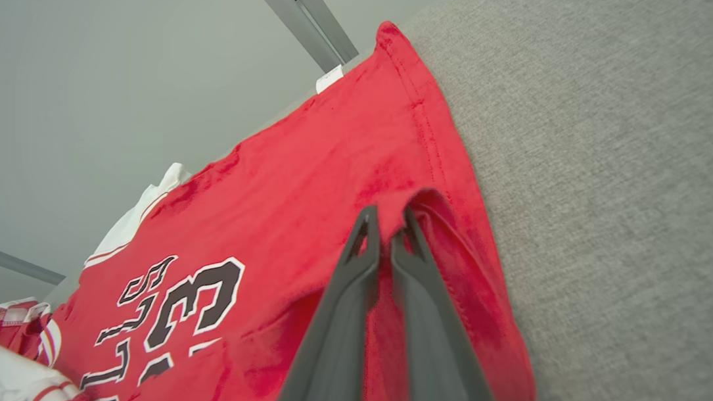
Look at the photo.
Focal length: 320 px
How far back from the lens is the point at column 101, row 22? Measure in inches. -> 19.8
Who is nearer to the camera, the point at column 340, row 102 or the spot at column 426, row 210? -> spot at column 426, row 210
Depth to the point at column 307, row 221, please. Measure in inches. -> 7.0
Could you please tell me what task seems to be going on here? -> A gripper seems to be pinching and handling a piece of fabric, perhaps to fold or straighten it.
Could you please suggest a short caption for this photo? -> Gripper pinching a red jersey
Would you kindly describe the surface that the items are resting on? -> They are resting on a plain grey surface that looks like it is covered in fabric.
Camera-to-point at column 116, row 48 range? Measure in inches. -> 21.0
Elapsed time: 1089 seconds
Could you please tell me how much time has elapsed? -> 1089 seconds
